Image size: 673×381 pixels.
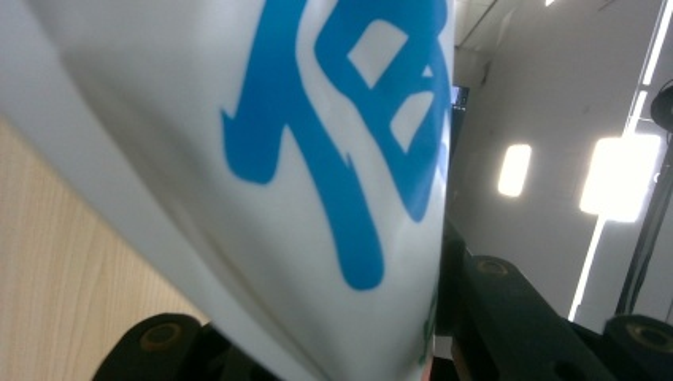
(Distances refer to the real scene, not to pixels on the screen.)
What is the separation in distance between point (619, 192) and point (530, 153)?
1.914ft

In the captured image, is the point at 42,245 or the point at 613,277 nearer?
the point at 42,245

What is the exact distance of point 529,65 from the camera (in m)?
2.495

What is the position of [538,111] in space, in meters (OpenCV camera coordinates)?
(1.451, -0.561, 2.451)

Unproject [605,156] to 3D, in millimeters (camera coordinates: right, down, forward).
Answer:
(1772, -224, 2249)

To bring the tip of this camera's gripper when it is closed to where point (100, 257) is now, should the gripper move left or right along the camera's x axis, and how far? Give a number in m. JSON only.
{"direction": "left", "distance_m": 0.143}

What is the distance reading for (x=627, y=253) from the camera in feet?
7.351

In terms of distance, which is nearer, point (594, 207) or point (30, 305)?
point (30, 305)

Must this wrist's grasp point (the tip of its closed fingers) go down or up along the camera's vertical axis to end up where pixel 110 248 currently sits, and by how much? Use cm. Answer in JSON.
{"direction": "down", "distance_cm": 2.8}

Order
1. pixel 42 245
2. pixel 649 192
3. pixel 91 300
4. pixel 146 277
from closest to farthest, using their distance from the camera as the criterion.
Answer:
pixel 42 245
pixel 91 300
pixel 146 277
pixel 649 192

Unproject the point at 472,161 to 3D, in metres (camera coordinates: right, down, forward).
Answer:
(1.075, -0.231, 2.717)

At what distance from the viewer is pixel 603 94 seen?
2.254 meters

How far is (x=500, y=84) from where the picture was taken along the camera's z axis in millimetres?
2610

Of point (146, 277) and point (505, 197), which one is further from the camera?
point (505, 197)

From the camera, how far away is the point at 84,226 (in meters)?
0.180

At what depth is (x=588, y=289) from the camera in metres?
2.327

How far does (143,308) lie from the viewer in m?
0.247

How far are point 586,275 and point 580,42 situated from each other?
5.194 feet

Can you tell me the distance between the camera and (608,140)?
2.240 meters

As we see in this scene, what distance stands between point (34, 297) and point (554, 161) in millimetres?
2796

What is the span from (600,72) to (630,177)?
713 millimetres

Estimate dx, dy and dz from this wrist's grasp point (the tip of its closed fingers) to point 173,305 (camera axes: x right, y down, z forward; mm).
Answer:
(-147, 91, 179)

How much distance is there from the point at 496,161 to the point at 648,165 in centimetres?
89.1

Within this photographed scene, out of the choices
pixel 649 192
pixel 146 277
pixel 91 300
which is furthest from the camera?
pixel 649 192

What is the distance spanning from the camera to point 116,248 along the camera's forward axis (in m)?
0.208

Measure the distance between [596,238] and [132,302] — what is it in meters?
2.797

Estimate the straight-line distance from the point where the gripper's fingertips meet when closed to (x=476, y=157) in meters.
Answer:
2.820
